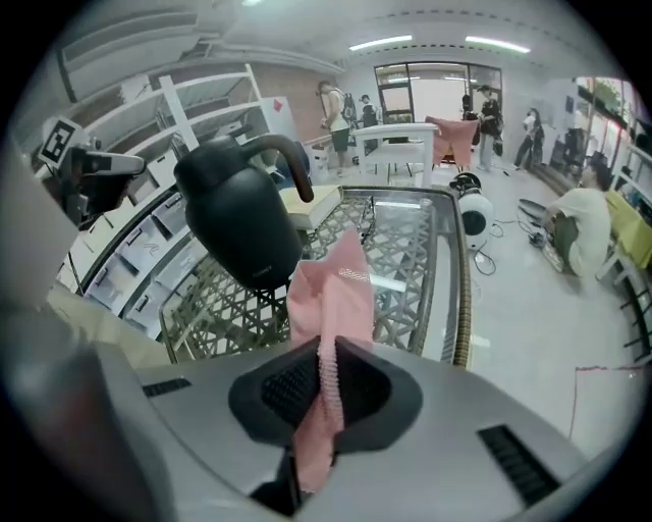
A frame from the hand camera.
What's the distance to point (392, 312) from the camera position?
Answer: I'd estimate 18.5 cm.
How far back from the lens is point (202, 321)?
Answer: About 24.5 cm.
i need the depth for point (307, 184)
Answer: 21.2 cm or so.
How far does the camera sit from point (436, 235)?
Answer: The camera is 25.2 cm from point (436, 235).
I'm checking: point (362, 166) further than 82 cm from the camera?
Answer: yes
